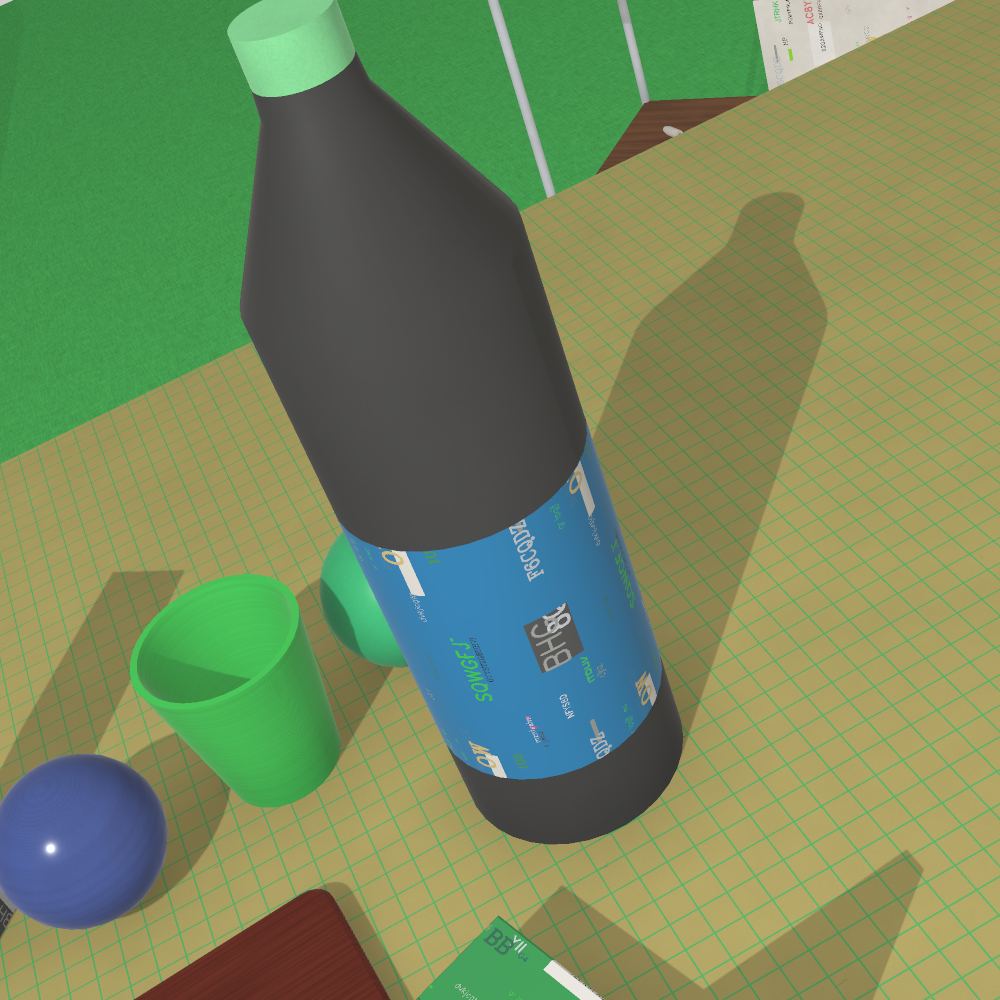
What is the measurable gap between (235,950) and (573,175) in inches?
90.92

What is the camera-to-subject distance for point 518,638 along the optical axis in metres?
0.48

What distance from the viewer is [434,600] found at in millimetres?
470

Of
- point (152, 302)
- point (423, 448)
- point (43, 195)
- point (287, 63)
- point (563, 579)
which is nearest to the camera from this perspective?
point (287, 63)

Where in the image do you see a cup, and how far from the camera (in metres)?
(257, 720), 0.563 metres

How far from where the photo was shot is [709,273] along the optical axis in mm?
803

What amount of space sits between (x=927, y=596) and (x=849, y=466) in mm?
88

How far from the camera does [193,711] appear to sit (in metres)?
0.55

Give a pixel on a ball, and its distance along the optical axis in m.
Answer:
(80,841), 0.544 m

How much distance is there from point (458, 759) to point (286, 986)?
10.0cm

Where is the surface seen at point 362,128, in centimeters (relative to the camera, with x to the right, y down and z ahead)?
(-3.7, -9.9, 39.5)

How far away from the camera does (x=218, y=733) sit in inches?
22.16

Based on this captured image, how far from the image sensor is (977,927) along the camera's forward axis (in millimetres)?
480

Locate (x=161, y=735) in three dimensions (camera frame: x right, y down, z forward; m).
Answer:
(-0.150, 0.104, 0.656)

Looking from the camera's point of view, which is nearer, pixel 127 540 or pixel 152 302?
pixel 127 540

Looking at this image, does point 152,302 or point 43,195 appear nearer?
point 152,302

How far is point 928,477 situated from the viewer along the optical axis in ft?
2.10

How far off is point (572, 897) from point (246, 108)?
3082mm

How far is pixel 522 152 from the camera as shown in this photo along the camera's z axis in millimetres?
2834
